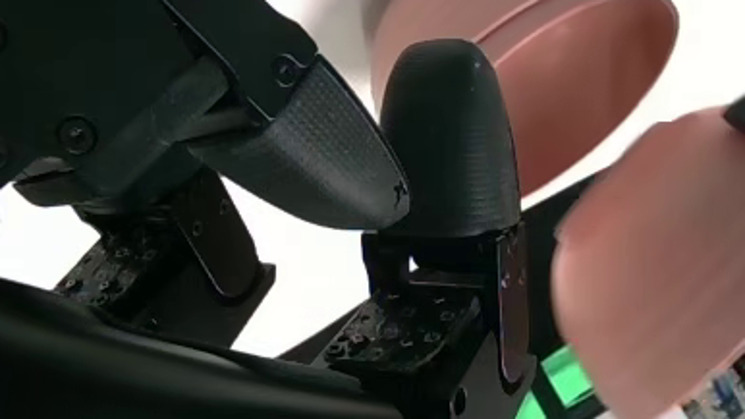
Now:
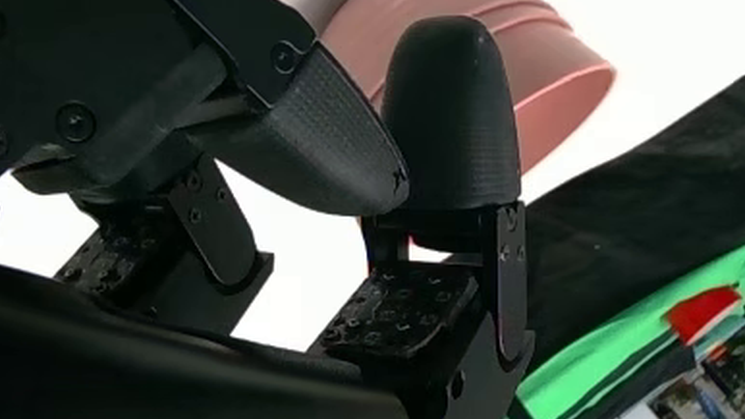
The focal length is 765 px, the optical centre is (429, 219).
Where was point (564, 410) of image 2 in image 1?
[587, 386]
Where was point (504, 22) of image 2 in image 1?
out of view
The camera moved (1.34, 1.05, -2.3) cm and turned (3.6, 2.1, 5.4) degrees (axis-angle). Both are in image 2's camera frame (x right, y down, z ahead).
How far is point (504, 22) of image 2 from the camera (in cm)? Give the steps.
In image 1: out of view, so can't triangulate
Depth by eye ~ 29.5 cm
